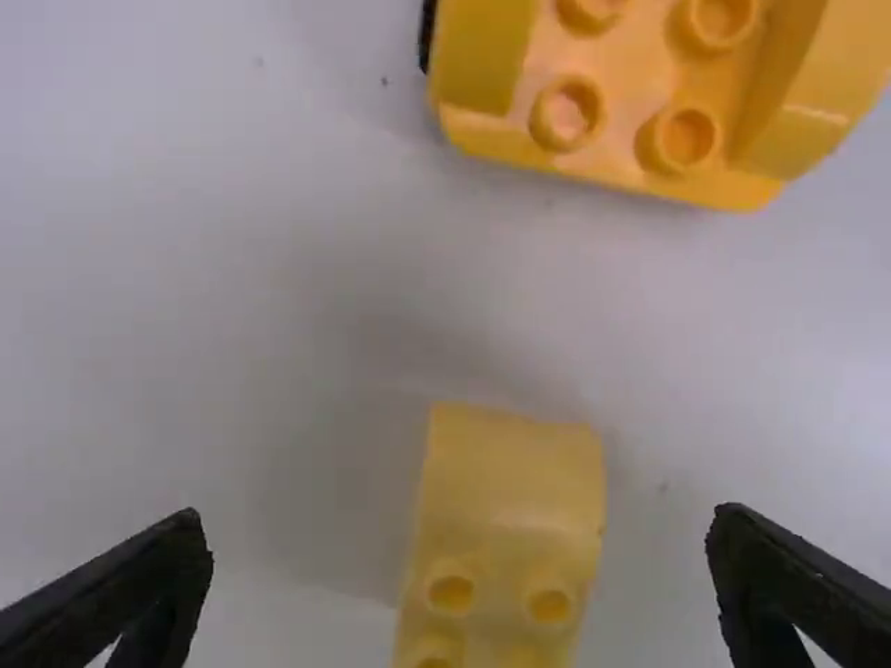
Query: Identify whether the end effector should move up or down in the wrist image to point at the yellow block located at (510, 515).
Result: up
